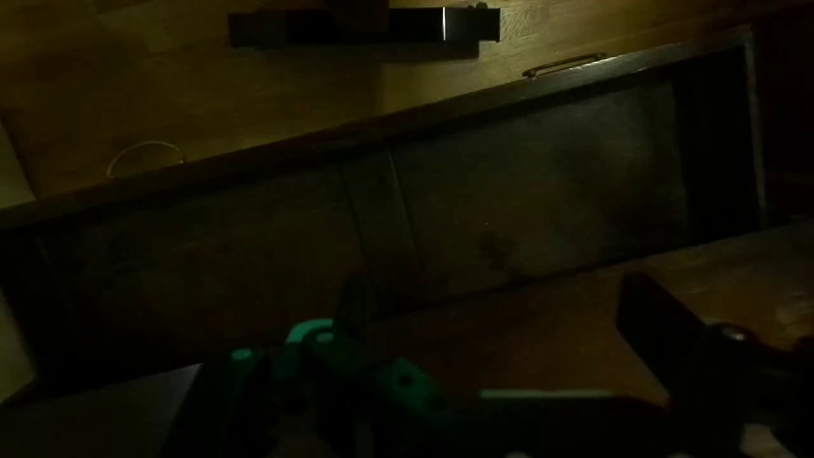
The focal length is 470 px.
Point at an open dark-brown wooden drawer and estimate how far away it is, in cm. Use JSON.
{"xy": [540, 175], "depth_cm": 61.7}
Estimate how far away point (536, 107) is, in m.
0.587
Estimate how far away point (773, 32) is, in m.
1.240
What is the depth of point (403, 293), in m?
0.634
